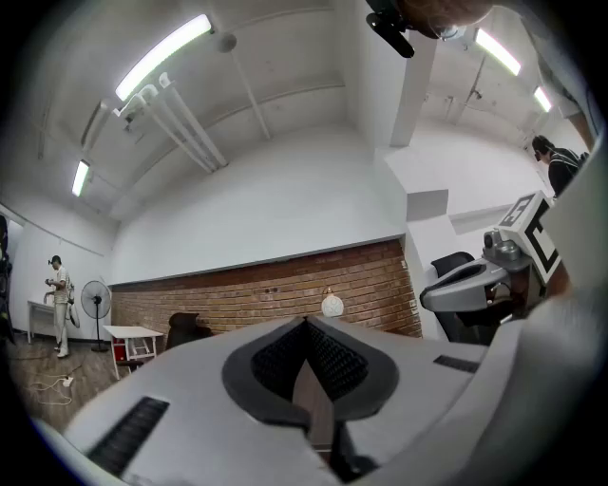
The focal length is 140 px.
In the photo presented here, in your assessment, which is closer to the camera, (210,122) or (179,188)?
(210,122)

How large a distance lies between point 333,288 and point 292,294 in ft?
1.080

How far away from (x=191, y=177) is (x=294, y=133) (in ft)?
5.499

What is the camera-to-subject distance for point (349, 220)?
41.48 inches

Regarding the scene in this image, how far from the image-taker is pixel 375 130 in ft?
3.560

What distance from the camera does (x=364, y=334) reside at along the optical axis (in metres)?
0.068

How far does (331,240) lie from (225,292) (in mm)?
1051

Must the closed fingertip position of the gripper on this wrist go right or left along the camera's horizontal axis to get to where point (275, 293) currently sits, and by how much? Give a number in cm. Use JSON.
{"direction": "left", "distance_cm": 24.3}

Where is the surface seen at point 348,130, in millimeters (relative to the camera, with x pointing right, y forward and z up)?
(535, 1462, 1406)

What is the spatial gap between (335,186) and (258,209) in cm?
71.7

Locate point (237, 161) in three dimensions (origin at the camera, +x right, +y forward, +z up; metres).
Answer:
(-0.869, 1.606, 1.061)

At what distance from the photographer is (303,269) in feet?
3.726

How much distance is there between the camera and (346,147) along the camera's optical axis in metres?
1.347

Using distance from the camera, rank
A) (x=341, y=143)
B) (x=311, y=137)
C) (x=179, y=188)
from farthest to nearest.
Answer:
(x=179, y=188) > (x=311, y=137) > (x=341, y=143)

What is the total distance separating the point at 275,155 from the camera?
149.7cm

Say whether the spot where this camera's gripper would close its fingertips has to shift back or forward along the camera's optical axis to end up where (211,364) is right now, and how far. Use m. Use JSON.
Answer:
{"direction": "back", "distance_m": 0.068}

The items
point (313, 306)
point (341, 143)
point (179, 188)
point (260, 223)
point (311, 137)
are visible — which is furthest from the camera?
point (179, 188)

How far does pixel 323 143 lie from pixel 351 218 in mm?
1029

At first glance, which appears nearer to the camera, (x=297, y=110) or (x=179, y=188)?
(x=297, y=110)

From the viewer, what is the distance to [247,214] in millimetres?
1254

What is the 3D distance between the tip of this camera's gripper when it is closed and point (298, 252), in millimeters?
931

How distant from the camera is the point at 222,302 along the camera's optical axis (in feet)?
3.790

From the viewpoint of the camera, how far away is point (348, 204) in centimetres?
110.1

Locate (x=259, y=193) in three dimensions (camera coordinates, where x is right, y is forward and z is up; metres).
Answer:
(-0.441, 1.314, 0.491)

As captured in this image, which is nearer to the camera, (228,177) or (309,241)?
(309,241)

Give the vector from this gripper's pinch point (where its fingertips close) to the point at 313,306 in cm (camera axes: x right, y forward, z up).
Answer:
(5.2, 91.4, -42.2)

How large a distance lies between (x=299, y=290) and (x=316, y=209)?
667 mm
